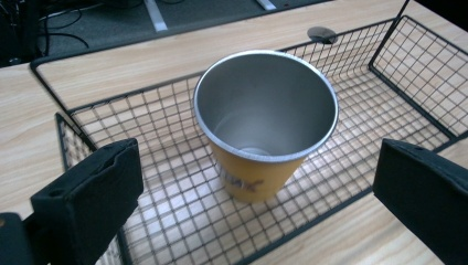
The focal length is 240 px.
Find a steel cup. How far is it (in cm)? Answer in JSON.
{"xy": [265, 102], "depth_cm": 19.8}
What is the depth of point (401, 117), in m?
0.291
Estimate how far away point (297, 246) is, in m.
0.202
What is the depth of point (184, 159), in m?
0.242
